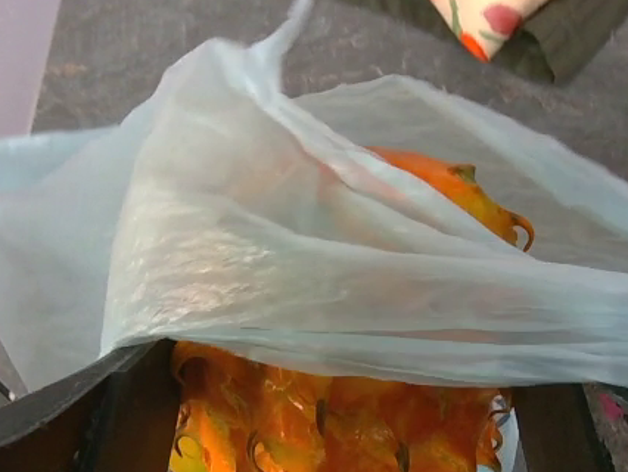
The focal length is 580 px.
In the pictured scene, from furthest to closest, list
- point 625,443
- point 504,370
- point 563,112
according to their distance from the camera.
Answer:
1. point 563,112
2. point 504,370
3. point 625,443

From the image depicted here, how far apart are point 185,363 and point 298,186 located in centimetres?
4.9

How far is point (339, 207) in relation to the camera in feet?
0.42

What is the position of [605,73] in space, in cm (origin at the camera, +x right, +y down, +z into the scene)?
(14.7, -8.2, 28.2)

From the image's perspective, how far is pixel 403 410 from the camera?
0.12 meters

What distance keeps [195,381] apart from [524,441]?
7.8cm

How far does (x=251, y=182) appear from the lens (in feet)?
0.44

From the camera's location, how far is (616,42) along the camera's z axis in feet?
0.92

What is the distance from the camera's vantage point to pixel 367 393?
12.0 cm

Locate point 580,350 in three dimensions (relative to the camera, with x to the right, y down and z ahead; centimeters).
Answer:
(4.9, 2.1, 10.3)

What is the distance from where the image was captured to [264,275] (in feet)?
0.38

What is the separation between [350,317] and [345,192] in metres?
0.03

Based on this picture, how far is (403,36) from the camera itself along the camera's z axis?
1.157 ft

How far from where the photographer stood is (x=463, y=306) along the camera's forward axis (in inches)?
4.26

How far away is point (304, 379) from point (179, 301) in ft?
0.10

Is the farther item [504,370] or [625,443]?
[504,370]

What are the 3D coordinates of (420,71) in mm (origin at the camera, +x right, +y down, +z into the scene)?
(64, -98, 343)

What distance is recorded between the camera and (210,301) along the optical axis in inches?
4.69

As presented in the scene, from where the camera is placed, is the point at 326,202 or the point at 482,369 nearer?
the point at 482,369

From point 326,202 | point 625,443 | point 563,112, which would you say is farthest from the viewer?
point 563,112

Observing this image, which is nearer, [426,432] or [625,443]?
[625,443]

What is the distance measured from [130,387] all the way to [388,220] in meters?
0.06
